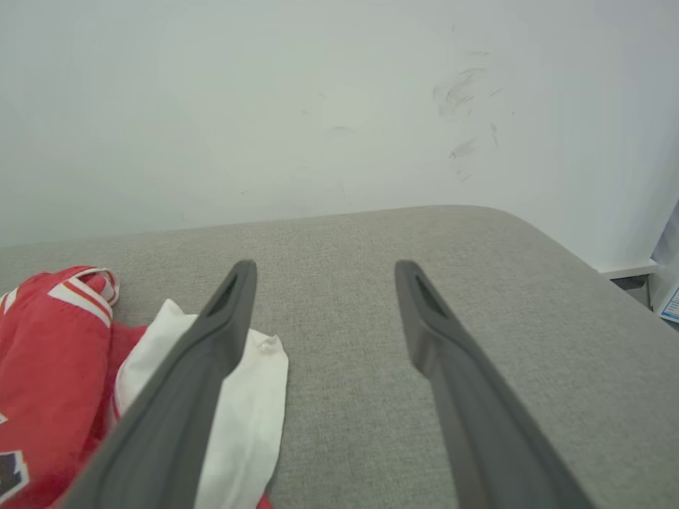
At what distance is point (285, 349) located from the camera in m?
0.230

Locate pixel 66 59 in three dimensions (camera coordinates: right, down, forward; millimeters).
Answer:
(-354, -254, 414)

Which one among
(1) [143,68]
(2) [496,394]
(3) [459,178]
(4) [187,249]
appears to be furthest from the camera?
(3) [459,178]

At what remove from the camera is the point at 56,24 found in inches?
15.52

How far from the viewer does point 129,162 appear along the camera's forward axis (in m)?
0.494

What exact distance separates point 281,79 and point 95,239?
0.317 meters

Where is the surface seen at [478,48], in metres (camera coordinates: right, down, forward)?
(0.200, -0.296, 0.493)

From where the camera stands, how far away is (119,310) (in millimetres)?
257

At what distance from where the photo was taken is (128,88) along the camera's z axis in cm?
44.5

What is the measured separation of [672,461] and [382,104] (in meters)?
0.485

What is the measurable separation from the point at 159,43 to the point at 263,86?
14.1cm

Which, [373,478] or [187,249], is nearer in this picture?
[373,478]

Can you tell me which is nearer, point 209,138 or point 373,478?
point 373,478

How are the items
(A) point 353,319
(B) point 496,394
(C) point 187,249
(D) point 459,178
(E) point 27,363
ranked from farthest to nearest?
(D) point 459,178 > (C) point 187,249 > (A) point 353,319 > (E) point 27,363 > (B) point 496,394

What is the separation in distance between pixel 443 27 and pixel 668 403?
1.598 feet

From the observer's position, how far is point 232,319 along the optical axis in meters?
0.083

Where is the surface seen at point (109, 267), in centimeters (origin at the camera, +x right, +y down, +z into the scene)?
(-21.7, 1.2, 31.3)

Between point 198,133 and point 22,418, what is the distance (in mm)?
437

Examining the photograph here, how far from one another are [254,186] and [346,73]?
0.214m

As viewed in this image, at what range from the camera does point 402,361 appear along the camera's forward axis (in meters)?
0.226

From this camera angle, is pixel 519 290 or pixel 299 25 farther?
pixel 299 25

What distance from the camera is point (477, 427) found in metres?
0.064

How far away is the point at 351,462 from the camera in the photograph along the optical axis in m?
0.173
